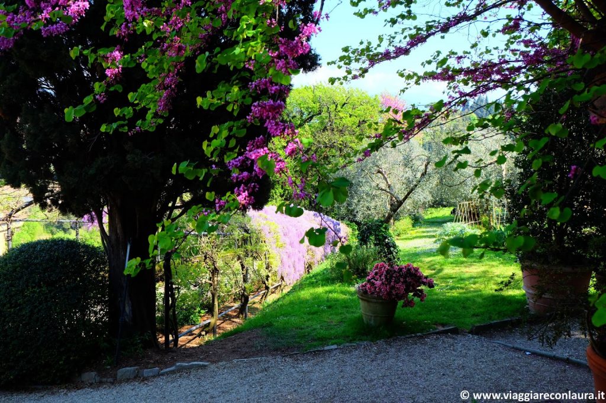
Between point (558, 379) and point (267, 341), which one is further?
point (267, 341)

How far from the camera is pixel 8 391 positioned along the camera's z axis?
16.1 ft

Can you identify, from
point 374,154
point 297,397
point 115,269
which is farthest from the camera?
point 374,154

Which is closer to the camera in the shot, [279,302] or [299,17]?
[299,17]

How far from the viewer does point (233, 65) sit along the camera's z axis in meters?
2.49

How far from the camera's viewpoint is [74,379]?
200 inches

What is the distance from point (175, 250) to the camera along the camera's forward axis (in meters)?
3.04

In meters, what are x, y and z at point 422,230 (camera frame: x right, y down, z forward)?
(4.78, 1.14, 17.36)

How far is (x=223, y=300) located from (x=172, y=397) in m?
4.90

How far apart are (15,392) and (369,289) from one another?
4.22 m

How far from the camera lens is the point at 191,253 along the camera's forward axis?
23.6ft

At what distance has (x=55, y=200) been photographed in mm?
5105

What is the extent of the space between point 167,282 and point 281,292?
195 inches

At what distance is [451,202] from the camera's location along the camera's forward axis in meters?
18.3

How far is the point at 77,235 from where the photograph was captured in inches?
461

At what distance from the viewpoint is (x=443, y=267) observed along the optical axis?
31.9 ft

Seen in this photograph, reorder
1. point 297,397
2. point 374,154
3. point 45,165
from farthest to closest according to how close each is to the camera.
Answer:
point 374,154 → point 45,165 → point 297,397

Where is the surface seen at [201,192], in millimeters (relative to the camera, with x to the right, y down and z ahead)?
(-1215, -103, 5215)

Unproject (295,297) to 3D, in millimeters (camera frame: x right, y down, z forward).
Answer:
(-140, 1818, 8234)

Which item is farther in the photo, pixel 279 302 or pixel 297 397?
pixel 279 302

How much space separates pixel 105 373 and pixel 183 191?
2.33 metres

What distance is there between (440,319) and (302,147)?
429 centimetres

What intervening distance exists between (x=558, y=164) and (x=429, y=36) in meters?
2.71
